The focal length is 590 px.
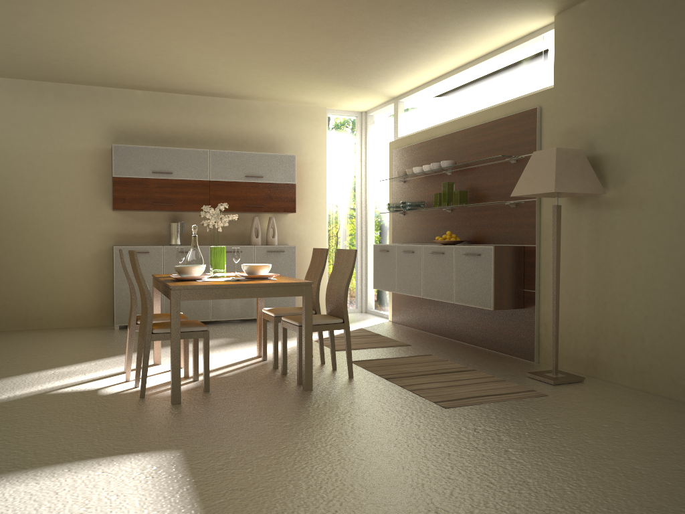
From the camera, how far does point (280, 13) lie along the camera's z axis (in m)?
5.00

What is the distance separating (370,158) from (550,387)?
5080 mm

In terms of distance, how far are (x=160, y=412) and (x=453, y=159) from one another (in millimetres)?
4101

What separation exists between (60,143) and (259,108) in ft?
8.42

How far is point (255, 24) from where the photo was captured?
5244mm

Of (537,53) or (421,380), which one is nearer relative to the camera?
(421,380)

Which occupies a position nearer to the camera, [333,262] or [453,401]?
[453,401]

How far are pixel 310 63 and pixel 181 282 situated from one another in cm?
322

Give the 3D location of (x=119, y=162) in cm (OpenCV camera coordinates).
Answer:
(-270, -114, 717)

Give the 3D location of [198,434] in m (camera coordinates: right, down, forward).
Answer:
(-0.81, 1.00, 3.34)

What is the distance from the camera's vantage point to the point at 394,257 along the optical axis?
6.99 metres

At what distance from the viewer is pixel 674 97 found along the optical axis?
4009 millimetres

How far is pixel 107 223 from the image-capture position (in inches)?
294

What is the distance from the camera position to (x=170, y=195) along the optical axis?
741 centimetres

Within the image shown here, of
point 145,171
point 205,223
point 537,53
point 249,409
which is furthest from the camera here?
point 145,171

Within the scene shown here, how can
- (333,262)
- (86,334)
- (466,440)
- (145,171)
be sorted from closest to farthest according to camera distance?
(466,440) < (86,334) < (145,171) < (333,262)

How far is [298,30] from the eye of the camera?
5.40 meters

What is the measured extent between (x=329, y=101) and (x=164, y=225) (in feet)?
9.14

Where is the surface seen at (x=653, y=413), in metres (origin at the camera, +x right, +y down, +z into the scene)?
(1.95, 0.98, 3.72)

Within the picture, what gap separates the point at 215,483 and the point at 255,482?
0.59 ft

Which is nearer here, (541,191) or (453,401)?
(453,401)

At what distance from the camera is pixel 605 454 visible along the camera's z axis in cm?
303

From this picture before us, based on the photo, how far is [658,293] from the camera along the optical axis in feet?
13.6
